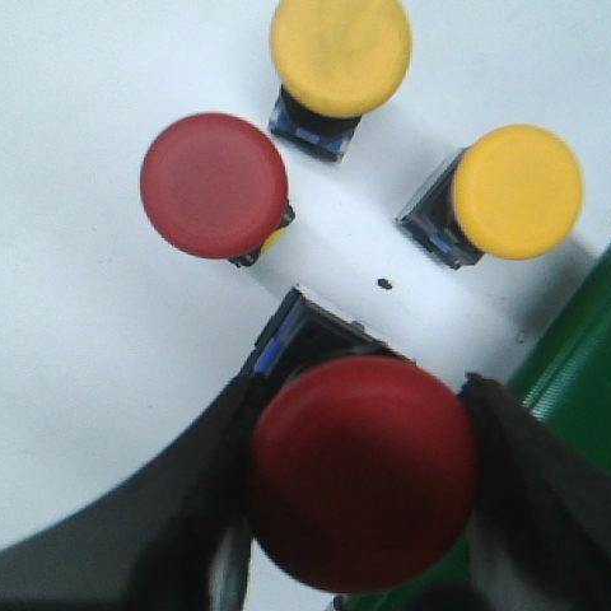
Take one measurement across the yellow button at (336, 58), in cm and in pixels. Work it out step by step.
Real size ~ 3.7 cm
Endpoints: (274, 58), (409, 58)
Apparent size = 409 - 274 = 135 px
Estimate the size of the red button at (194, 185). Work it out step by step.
Real size ~ 3.8 cm
Endpoints: (141, 185), (287, 185)
Apparent size = 287 - 141 = 146 px
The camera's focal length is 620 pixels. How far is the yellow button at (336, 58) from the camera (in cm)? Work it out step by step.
Distance from the camera = focal length * real size / apparent size = 620 * 3.7 / 135 = 17.0 cm
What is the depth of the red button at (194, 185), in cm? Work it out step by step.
Distance from the camera = focal length * real size / apparent size = 620 * 3.8 / 146 = 16.1 cm
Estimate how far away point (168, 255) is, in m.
0.237
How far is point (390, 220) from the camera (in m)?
0.250
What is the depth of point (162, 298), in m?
0.237
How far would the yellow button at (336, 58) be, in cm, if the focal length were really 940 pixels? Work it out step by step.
Distance from the camera = focal length * real size / apparent size = 940 * 3.7 / 135 = 25.8 cm
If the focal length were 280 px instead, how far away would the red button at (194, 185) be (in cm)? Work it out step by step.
Distance from the camera = focal length * real size / apparent size = 280 * 3.8 / 146 = 7.3 cm
